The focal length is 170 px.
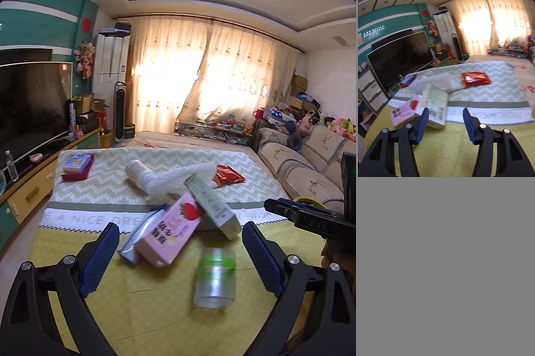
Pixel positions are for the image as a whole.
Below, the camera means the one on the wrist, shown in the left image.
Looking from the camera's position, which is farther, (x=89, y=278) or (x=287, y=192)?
(x=287, y=192)

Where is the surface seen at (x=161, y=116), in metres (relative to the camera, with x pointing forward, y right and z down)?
(2.875, -0.308, -1.099)

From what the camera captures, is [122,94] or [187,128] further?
[187,128]

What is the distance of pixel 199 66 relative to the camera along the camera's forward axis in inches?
93.90

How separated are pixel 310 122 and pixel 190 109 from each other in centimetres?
205.4

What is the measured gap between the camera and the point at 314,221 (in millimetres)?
137

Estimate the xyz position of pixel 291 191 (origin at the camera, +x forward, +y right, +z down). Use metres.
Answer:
(1.360, 1.092, 0.122)

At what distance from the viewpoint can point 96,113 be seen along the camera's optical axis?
1.988 meters

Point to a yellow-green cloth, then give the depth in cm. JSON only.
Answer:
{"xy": [152, 314], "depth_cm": 15.5}

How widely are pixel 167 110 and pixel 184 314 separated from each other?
2.999 meters

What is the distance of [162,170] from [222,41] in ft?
9.634

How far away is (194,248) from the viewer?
0.256 meters

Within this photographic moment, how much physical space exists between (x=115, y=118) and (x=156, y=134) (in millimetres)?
720

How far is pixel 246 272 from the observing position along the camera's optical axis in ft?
0.723

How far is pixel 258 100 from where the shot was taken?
101.46 inches

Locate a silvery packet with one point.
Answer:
[136,235]

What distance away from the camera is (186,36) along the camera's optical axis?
2.104 metres

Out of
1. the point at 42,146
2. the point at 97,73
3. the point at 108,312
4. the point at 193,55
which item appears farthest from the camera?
the point at 193,55

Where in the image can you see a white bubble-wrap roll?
(158, 175)

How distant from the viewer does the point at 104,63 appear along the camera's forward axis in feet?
6.307

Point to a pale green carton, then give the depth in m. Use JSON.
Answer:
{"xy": [214, 207], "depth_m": 0.250}
